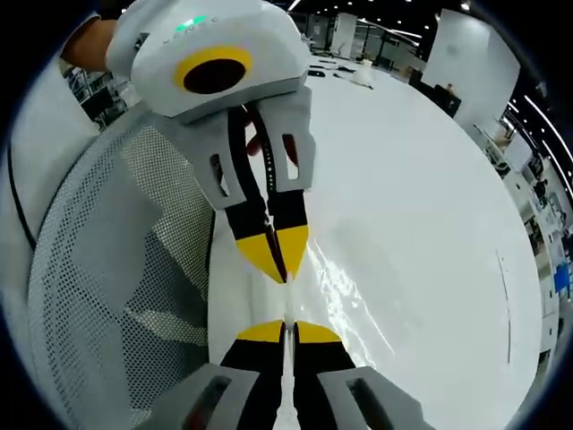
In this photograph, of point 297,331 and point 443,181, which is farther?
point 443,181

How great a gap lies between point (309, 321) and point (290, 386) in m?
0.074

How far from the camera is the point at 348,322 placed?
17.6cm

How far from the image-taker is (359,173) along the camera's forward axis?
0.938 ft

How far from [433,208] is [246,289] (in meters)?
0.335

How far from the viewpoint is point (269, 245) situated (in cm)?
12.4

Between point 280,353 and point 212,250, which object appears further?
point 212,250

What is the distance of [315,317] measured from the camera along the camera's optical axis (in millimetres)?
178

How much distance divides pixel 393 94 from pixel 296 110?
91.6cm

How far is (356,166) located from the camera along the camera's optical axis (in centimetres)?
29.4

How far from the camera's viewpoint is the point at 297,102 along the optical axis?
86 millimetres

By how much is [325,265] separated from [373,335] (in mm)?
100

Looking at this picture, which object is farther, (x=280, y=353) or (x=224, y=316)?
(x=224, y=316)

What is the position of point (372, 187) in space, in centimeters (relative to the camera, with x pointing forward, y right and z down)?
(27.2, 13.4, -6.6)

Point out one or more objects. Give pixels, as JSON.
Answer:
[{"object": "clear bag", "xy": [336, 282]}]

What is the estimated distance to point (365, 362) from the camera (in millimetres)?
153

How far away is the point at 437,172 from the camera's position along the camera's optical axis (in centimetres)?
32.6

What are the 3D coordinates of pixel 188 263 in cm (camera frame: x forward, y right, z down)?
(20.9, -12.2, 4.2)
